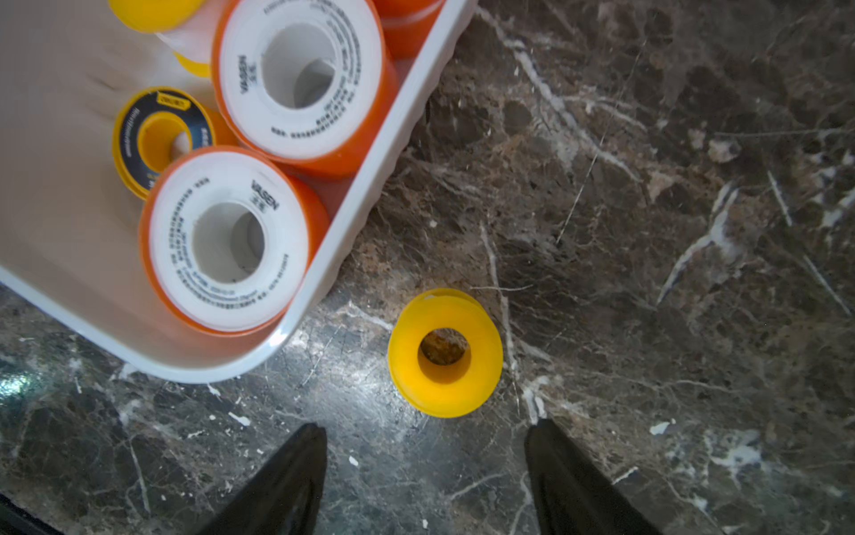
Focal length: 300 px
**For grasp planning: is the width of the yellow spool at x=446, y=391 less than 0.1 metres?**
yes

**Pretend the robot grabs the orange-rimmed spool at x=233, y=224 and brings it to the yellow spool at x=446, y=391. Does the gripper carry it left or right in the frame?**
right

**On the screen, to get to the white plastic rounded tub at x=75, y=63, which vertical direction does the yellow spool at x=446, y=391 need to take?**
up

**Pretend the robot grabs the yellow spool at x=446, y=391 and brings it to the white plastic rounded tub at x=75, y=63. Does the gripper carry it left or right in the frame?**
left

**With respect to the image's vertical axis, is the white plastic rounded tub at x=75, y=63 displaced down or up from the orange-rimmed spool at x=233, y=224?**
up

